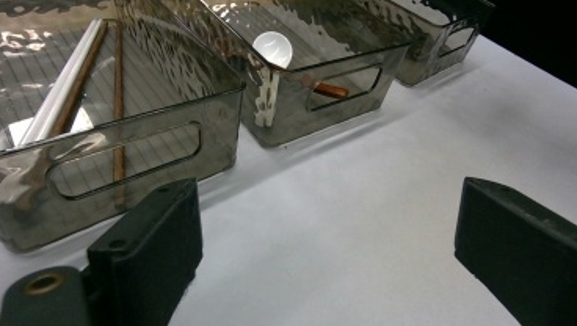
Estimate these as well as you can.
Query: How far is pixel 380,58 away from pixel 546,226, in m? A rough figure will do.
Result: 0.25
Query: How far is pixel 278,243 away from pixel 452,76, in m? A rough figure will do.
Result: 0.35
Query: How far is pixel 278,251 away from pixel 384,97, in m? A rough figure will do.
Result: 0.23
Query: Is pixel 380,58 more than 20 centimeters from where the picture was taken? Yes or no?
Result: yes
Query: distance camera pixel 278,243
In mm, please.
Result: 233
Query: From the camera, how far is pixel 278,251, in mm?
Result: 229
